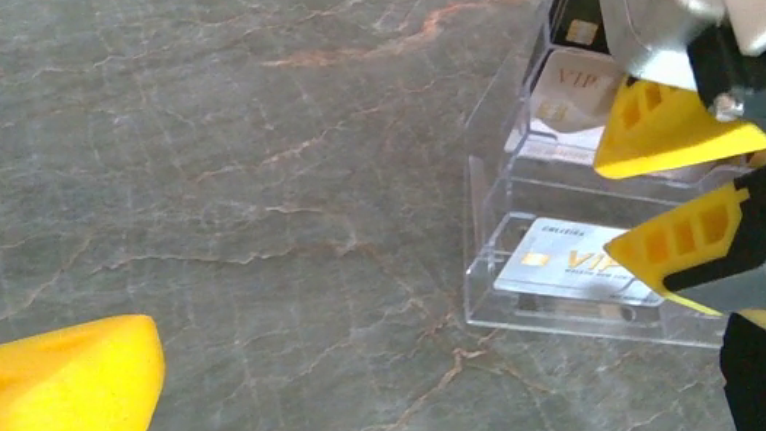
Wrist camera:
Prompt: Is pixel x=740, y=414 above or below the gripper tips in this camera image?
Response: Pixel x=740, y=414 appears below the gripper tips in the camera image.

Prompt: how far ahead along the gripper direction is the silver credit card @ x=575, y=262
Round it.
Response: Approx. 13 cm.

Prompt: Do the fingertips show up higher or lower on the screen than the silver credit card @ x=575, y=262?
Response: The fingertips are lower in the 2D image.

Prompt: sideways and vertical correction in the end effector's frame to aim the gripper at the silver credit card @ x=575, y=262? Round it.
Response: It's 6 cm to the right and 9 cm down.

